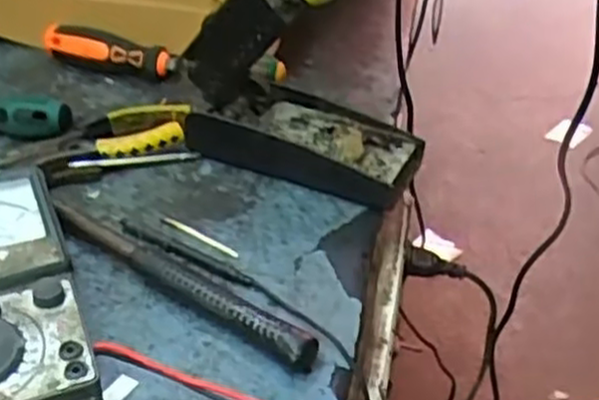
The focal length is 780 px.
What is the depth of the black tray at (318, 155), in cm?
55.9
